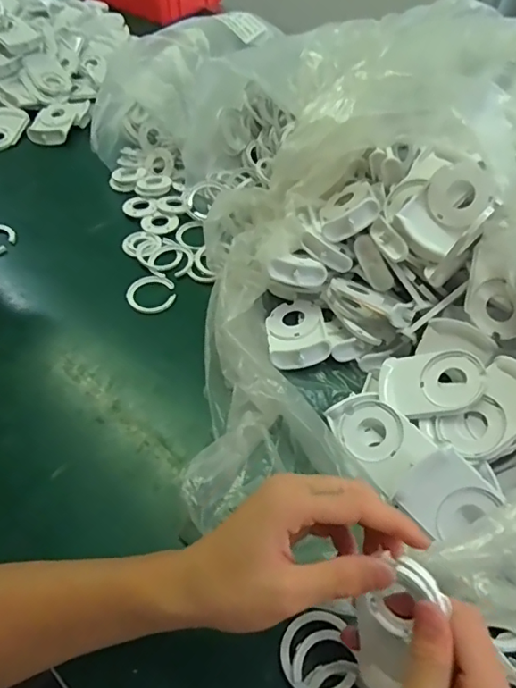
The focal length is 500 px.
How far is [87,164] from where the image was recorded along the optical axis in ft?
2.287

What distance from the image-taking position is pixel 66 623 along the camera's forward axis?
0.284 meters

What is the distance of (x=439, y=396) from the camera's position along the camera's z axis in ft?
1.377

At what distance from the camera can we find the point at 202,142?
0.646 metres

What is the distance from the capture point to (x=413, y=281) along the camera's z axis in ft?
1.514

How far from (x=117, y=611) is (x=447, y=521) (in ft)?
0.769

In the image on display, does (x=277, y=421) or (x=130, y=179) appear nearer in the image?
(x=277, y=421)

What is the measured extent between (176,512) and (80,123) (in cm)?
63.4

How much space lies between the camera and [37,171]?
0.710m

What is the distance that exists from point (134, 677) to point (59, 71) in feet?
2.917

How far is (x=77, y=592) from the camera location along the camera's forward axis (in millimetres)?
292

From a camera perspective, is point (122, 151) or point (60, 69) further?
point (60, 69)

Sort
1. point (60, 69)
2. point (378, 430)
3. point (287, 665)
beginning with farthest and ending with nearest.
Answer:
point (60, 69) → point (378, 430) → point (287, 665)

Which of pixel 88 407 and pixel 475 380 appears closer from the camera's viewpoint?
pixel 475 380

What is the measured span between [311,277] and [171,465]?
0.221 metres

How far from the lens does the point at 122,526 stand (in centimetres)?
38.1

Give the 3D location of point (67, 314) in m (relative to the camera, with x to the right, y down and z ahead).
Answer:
(-0.202, -0.032, 0.535)

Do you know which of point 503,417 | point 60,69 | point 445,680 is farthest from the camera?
point 60,69

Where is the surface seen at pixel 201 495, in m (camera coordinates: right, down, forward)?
(-0.041, 0.109, 0.365)

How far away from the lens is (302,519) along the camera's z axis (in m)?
0.265

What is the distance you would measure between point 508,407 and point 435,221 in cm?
17.0

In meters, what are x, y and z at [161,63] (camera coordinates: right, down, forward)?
(-0.129, -0.372, 0.670)

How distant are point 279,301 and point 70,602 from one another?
13.52 inches
